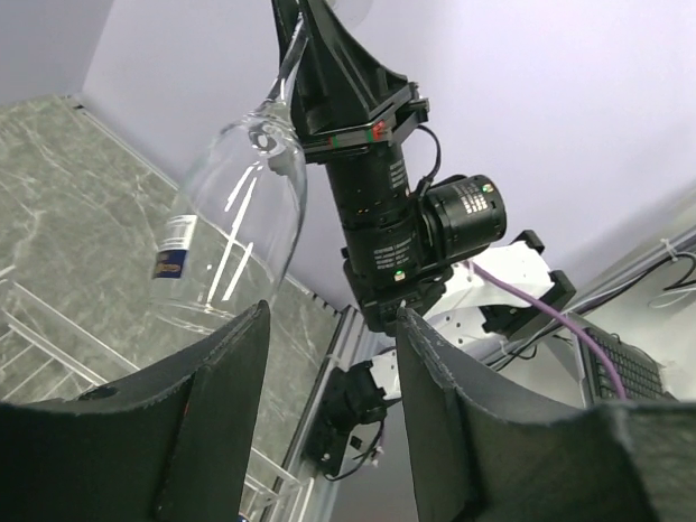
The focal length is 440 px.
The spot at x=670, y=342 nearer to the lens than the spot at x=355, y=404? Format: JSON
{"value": false}
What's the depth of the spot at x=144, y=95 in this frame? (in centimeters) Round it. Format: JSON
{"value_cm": 86}
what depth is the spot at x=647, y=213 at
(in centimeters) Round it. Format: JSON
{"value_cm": 78}
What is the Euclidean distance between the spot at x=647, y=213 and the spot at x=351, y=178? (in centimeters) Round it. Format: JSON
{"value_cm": 72}
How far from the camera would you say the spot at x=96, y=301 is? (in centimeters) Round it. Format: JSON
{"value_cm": 62}
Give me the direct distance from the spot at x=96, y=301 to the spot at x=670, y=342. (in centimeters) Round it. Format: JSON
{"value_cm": 110}
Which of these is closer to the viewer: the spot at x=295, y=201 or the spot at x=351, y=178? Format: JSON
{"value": "spot at x=295, y=201"}
